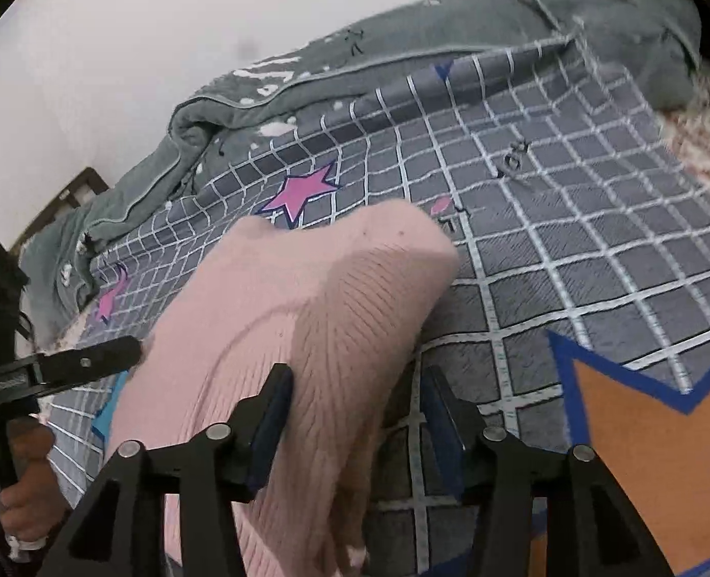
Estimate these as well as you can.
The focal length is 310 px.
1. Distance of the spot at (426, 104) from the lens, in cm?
34.3 centimeters
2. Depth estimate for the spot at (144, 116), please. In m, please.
0.774 meters
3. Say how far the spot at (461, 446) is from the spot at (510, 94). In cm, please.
42.4 centimeters
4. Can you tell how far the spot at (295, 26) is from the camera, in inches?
22.7 inches
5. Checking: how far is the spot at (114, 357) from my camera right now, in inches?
5.5 inches
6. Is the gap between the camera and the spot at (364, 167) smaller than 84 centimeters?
Yes
